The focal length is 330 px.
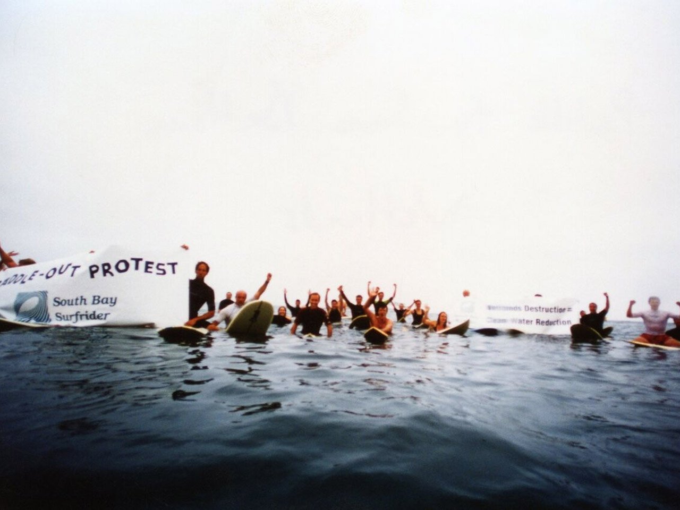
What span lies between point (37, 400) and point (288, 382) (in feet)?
8.26

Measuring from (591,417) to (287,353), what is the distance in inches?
203

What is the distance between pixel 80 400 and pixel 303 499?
9.21ft

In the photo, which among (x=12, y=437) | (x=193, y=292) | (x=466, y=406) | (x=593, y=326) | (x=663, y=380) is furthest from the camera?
(x=593, y=326)

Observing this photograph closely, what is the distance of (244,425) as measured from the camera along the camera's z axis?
9.52 feet

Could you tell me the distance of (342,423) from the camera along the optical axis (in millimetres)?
3008

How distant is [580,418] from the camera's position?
11.2 ft

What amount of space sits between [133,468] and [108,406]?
4.61ft

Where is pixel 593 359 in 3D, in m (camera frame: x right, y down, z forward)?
(6.01, 2.51, 7.52)

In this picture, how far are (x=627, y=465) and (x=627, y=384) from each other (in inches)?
137

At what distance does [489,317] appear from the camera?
15.7 meters

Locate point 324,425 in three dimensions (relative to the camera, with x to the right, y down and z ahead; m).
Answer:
(-0.13, 1.52, 2.95)

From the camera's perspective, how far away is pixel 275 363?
5752 millimetres

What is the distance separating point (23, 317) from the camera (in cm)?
821

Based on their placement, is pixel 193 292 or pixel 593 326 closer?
pixel 193 292

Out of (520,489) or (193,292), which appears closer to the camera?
(520,489)

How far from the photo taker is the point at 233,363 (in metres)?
5.54

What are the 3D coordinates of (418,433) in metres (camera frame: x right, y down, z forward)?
(0.67, 1.53, 2.78)

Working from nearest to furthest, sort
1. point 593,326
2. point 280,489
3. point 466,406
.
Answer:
point 280,489, point 466,406, point 593,326

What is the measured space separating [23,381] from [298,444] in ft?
11.6

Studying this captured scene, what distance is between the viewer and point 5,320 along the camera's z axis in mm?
8196

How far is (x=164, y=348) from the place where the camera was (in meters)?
6.41

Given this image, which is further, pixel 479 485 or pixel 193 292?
pixel 193 292
